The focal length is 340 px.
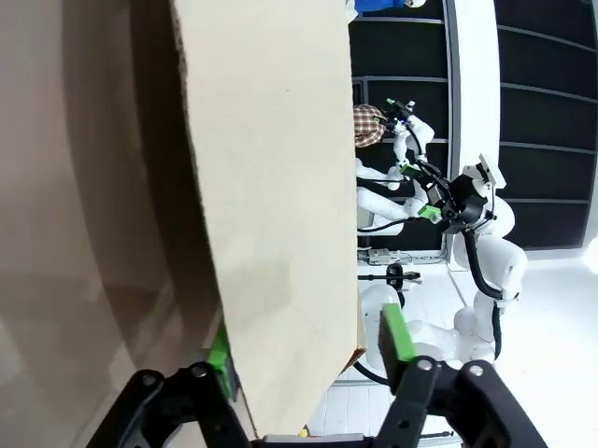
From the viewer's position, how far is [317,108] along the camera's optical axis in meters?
0.162

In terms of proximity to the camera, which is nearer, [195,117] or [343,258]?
[195,117]

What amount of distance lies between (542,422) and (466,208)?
123.26 inches

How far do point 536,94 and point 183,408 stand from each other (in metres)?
5.180

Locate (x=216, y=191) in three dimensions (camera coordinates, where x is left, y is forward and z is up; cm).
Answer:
(2.8, 11.4, 1.3)

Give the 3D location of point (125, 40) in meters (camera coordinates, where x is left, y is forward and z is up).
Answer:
(0.080, 0.125, 0.087)

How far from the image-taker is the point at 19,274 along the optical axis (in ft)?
0.256

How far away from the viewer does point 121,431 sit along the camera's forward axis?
0.075 meters

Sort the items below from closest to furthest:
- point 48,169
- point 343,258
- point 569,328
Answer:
point 48,169 < point 343,258 < point 569,328

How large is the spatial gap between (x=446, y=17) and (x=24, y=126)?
4805 millimetres

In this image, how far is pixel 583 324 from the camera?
10.207ft

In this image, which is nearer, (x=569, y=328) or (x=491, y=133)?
(x=569, y=328)

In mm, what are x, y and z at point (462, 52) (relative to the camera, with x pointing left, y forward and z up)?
(-2088, 3546, 2244)

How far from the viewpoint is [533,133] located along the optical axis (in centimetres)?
382.3

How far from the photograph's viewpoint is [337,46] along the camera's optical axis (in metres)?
0.170

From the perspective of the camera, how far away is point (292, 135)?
0.485ft

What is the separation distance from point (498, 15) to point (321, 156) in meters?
4.889

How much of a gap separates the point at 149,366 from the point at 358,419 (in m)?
2.998

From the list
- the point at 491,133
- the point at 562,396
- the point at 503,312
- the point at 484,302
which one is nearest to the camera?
the point at 503,312

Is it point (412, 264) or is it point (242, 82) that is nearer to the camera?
point (242, 82)

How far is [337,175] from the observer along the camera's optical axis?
0.188 m

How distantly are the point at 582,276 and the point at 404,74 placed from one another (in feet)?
13.611

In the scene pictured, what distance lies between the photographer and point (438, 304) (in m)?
4.025
